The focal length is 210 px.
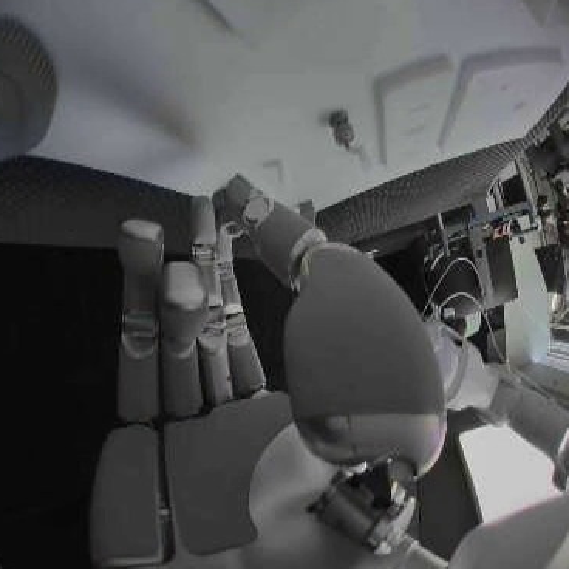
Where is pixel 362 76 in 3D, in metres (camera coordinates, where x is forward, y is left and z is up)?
(0.091, -0.046, 0.093)

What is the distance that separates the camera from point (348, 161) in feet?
0.597

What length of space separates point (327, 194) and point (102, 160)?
23.2 cm

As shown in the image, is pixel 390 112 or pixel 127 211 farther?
pixel 127 211

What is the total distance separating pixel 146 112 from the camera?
0.078 metres

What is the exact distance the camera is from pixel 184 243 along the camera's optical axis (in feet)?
0.944

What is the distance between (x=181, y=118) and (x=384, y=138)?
150 mm

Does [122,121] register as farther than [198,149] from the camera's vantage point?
No

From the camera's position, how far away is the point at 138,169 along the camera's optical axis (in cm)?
11.4

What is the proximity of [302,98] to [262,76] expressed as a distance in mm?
29

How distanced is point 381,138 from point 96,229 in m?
0.291

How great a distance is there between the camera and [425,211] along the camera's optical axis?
46.8 centimetres

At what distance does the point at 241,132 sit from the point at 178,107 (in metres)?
0.044

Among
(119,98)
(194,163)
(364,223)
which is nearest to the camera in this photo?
(119,98)

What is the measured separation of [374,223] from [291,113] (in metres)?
0.436

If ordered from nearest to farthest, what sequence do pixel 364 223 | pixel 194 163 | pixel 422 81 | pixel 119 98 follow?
1. pixel 119 98
2. pixel 422 81
3. pixel 194 163
4. pixel 364 223

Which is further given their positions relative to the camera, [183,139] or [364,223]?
[364,223]

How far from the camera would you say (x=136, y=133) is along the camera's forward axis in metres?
0.087

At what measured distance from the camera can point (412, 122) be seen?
126 mm

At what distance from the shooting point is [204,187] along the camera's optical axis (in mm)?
166

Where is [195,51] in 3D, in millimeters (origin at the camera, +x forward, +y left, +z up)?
(61, 36, 78)

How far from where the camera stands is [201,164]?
0.446 ft

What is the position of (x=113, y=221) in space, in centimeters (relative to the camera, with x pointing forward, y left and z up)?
(16.9, 17.8, 5.2)
